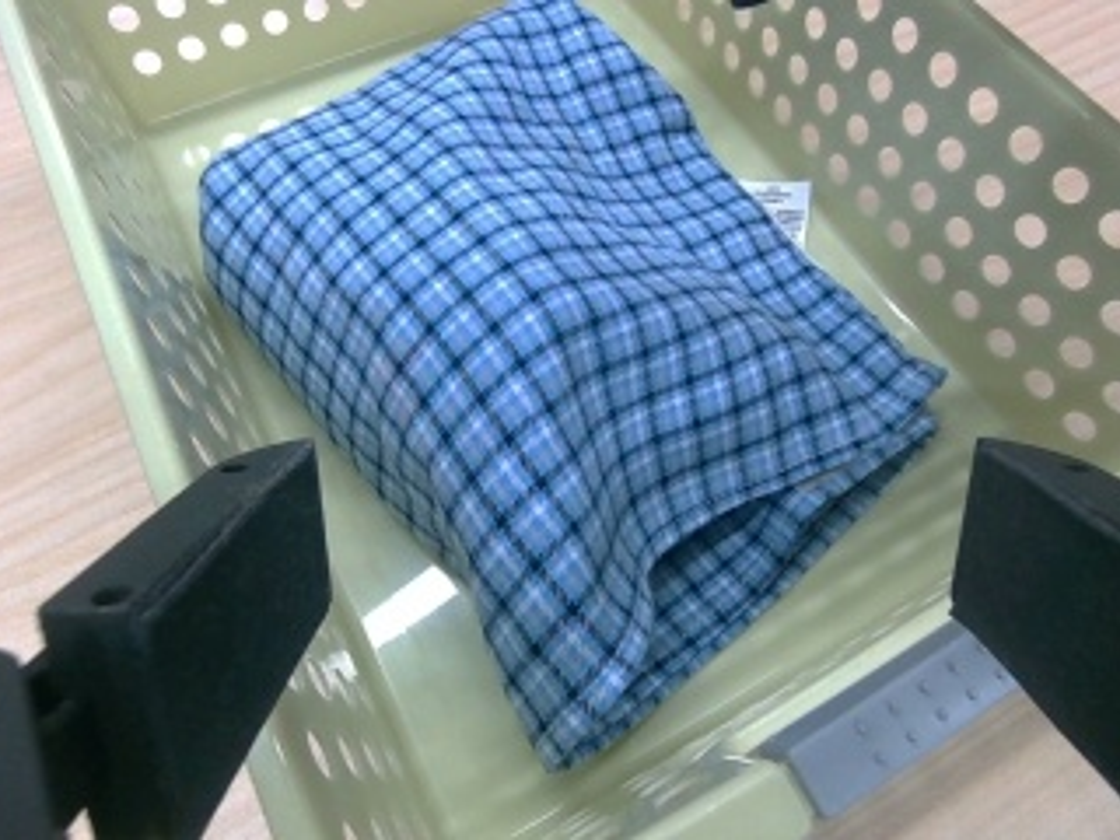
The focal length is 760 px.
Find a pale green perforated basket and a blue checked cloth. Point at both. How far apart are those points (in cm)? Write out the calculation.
Pale green perforated basket: at (1051, 267), depth ~ 19.2 cm
Blue checked cloth: at (621, 400), depth ~ 17.4 cm
Difference across the image ~ 11.6 cm
Depth difference = 19.2 - 17.4 = 1.8 cm
Distance = sqrt(difference across the image**2 + depth difference**2) = sqrt(11.6**2 + 1.8**2) = 11.7 cm
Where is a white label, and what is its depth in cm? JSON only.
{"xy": [785, 197], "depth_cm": 26.0}
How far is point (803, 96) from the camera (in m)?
0.243
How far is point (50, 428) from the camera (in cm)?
21.8
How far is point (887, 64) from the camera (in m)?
0.211
